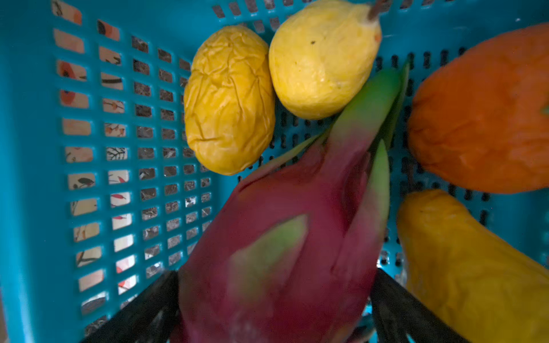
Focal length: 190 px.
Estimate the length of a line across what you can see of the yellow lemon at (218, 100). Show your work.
Actual size ~ 5.2 cm
Opposite edges: (184, 102), (274, 98)
Apparent size = sqrt((274 - 184)**2 + (102 - 98)**2) = 90 px
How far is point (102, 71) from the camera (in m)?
0.09
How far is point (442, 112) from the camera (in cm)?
8.5
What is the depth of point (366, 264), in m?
0.07
